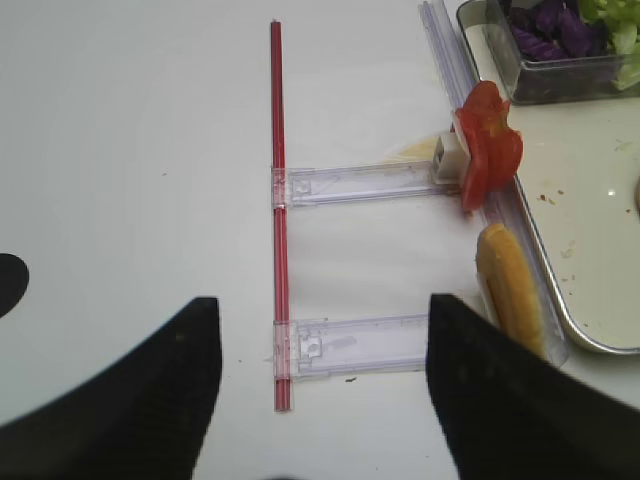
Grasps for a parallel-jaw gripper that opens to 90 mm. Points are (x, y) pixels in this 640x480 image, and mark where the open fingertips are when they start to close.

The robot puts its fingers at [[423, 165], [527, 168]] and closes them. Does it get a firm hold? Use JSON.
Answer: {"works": true}

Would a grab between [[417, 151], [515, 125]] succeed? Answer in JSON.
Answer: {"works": true}

